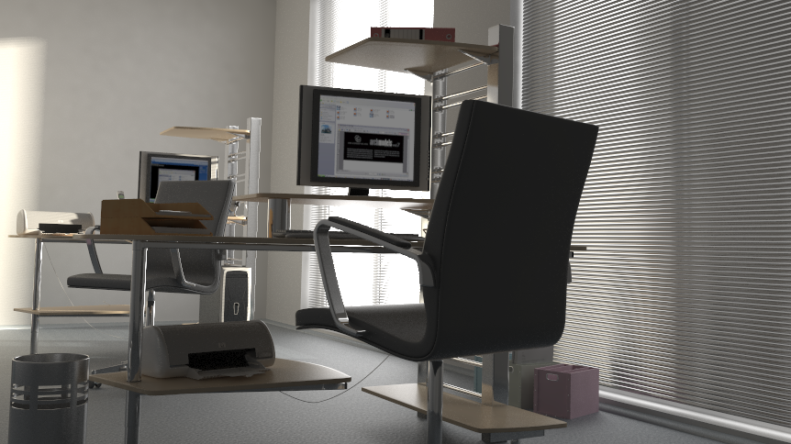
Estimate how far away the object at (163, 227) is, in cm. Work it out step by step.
Edge pixels: (99, 227), (208, 228)
Actual size ~ 36.2 cm
Size in the image = sqrt((208 - 99)**2 + (228 - 227)**2) = 109 px
Focal length ~ 810 px
Depth = focal length * actual size / size in the image = 810 * 36.2 / 109 = 269.0 cm
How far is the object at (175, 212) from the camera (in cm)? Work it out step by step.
Edge pixels: (155, 212), (191, 212)
Actual size ~ 11.7 cm
Size in the image = 191 - 155 = 36 px
Depth = focal length * actual size / size in the image = 810 * 11.7 / 36 = 263.2 cm
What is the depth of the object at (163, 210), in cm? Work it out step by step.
Edge pixels: (100, 209), (206, 210)
Actual size ~ 35.3 cm
Size in the image = sqrt((206 - 100)**2 + (210 - 209)**2) = 106 px
Depth = focal length * actual size / size in the image = 810 * 35.3 / 106 = 269.7 cm
